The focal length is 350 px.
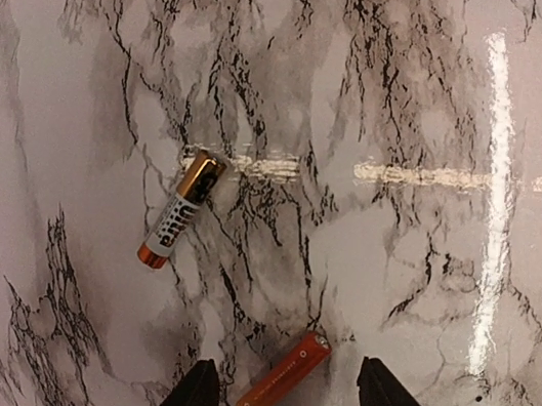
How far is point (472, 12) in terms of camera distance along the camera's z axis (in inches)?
3.79

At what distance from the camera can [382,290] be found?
0.109 meters

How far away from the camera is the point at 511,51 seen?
9.5cm

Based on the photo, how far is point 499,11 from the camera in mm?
94

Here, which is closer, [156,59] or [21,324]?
[156,59]

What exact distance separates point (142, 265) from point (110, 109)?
0.198 feet

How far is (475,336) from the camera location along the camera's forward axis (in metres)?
0.104

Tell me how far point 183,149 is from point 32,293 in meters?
0.105

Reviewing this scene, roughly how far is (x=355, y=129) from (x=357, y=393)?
0.094 metres

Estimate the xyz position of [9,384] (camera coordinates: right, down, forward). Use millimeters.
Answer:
(-155, 107, 145)

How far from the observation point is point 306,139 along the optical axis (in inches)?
4.30

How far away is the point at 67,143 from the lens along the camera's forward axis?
12.4 centimetres

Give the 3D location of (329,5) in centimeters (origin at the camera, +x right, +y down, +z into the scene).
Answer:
(2.0, -6.8, 10.5)

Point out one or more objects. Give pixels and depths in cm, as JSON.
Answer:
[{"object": "dark battery", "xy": [180, 210], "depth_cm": 10.7}, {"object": "orange battery", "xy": [284, 376], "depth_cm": 10.9}]

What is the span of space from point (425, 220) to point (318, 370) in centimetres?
6.5

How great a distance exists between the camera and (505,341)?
102 millimetres
